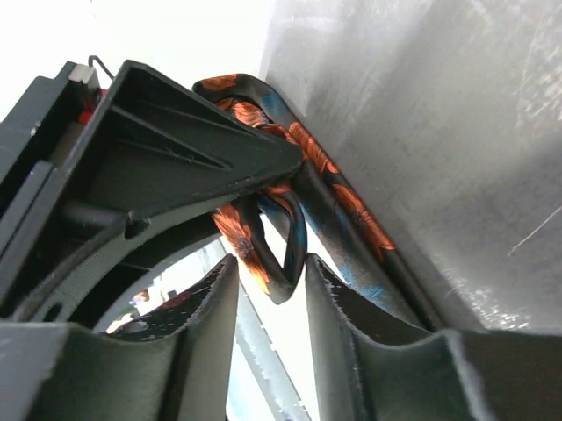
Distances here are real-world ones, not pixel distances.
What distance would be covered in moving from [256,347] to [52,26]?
0.641 meters

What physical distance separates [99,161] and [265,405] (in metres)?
0.383

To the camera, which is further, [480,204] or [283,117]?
[283,117]

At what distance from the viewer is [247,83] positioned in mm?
179

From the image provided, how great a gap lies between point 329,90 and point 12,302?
4.97 inches

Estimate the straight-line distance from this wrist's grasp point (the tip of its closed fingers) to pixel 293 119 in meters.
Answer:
0.068

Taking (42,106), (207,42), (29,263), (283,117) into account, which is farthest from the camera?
(207,42)

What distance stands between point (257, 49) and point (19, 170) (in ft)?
0.402

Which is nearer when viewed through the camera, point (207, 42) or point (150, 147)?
point (150, 147)

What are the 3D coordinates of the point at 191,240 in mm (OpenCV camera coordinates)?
(-40, 12, 155)

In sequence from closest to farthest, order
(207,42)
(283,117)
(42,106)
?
(42,106), (283,117), (207,42)

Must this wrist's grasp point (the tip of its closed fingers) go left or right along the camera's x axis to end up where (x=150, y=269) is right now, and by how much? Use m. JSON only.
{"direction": "left", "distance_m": 0.051}

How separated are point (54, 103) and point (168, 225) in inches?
2.21

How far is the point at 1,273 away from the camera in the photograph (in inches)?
3.42

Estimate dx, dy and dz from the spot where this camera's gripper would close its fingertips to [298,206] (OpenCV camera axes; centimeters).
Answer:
(1.1, -2.3, 0.2)

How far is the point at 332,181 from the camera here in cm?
15.1

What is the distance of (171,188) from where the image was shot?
0.414 ft

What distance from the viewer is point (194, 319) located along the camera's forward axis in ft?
0.256

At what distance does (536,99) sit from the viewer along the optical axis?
0.079 metres

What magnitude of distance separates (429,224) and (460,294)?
0.085 feet

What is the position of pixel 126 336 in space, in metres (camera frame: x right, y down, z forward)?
(-0.029, 0.023, 0.064)

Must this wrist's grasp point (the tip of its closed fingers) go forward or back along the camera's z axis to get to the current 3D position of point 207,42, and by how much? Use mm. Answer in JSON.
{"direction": "forward", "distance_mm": 80}

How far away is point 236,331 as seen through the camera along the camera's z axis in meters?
0.411

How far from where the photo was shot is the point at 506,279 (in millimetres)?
100

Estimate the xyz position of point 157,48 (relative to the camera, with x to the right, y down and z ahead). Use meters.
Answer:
(-0.122, -0.163, 0.336)

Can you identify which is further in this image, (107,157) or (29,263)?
(107,157)

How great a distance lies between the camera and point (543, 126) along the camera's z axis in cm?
8.0
